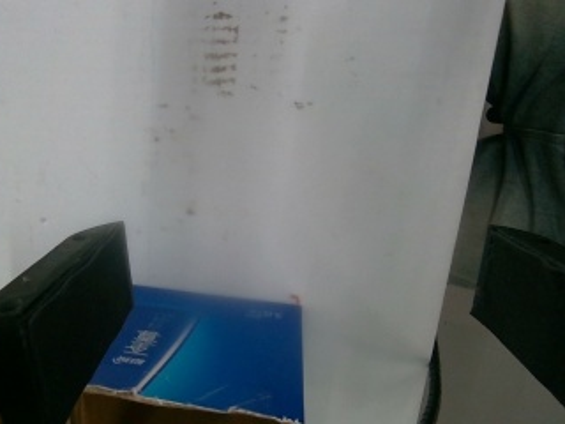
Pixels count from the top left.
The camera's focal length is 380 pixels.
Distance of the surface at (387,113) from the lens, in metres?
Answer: roughly 0.351 metres
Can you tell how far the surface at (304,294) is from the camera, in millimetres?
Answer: roughly 389 millimetres
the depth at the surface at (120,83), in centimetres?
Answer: roughly 34.9 centimetres
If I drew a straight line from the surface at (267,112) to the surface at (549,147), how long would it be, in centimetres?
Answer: roughly 34.1 centimetres
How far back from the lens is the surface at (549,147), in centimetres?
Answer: roughly 45.7 centimetres
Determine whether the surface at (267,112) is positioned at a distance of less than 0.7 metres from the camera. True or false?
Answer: true
